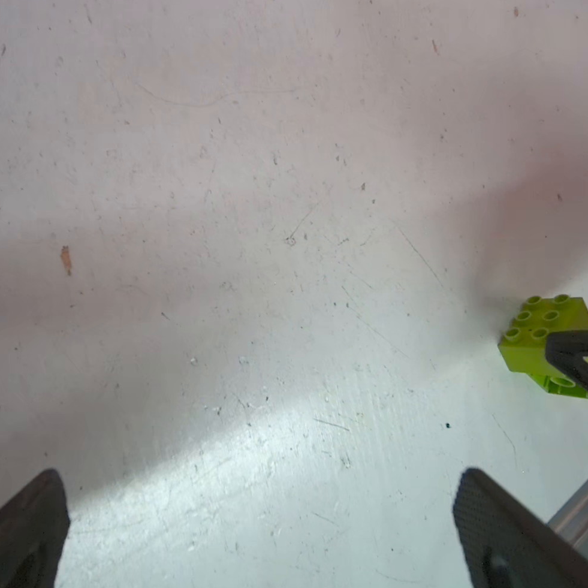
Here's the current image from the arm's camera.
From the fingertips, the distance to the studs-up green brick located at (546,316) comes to 0.23 m.
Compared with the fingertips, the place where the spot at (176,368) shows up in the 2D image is higher.
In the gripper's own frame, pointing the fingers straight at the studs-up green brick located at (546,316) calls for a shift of 0.18 m to the right and 0.05 m down.
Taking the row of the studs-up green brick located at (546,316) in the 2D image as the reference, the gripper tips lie below it.
